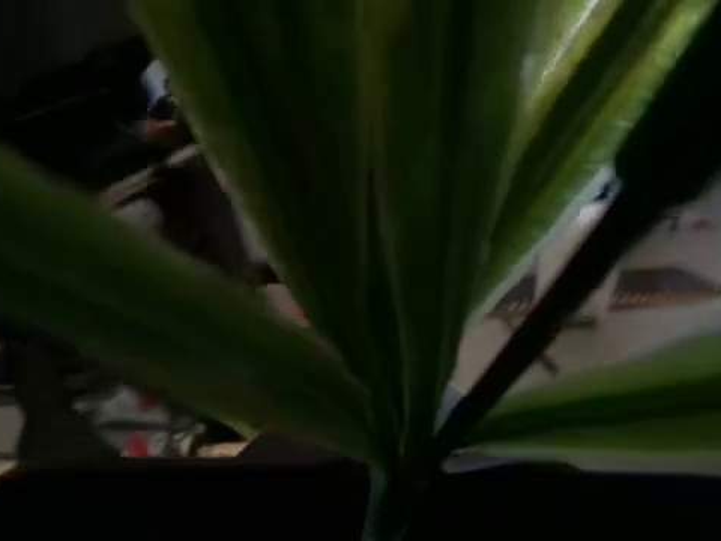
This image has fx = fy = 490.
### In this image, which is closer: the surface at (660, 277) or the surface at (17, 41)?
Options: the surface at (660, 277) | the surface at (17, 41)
the surface at (17, 41)

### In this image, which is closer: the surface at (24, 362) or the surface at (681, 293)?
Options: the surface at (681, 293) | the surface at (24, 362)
the surface at (24, 362)

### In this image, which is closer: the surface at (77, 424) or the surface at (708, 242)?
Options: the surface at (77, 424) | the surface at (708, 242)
the surface at (77, 424)

